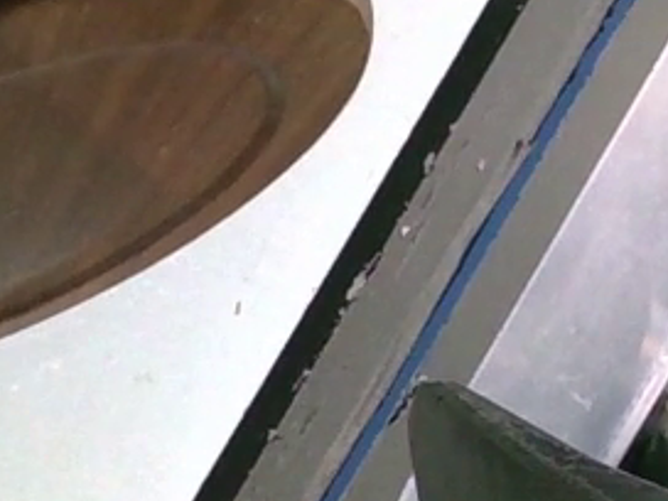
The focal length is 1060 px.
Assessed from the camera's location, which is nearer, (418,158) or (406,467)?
(418,158)

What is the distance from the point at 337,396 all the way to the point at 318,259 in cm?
5.6

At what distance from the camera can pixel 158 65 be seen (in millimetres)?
93

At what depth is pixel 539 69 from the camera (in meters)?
0.316

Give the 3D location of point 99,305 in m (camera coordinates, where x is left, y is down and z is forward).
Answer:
(0.042, 0.010, 0.187)

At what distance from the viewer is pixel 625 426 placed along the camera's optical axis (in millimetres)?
719

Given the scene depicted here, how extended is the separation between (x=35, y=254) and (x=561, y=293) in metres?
0.338

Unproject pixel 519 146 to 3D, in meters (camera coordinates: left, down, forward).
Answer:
(-0.052, -0.030, 0.328)

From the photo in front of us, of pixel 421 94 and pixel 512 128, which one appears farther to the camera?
pixel 512 128

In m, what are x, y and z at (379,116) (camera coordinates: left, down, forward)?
(-0.009, -0.030, 0.249)

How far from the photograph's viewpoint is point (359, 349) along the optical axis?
0.964 feet

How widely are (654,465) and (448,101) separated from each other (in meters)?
0.695

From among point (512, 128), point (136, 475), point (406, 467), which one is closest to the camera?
point (136, 475)

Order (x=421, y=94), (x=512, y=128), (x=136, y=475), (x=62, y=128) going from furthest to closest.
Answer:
(x=512, y=128)
(x=421, y=94)
(x=136, y=475)
(x=62, y=128)

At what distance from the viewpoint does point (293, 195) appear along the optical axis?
0.230 metres

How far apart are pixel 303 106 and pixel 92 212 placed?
0.026 metres

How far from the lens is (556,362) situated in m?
0.478

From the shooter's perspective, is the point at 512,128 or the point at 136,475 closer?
the point at 136,475

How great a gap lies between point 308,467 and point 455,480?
6.69 inches

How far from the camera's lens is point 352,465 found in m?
0.323

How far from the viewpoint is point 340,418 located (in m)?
0.303

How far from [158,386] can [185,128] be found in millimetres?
117

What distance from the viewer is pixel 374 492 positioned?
34.9 centimetres
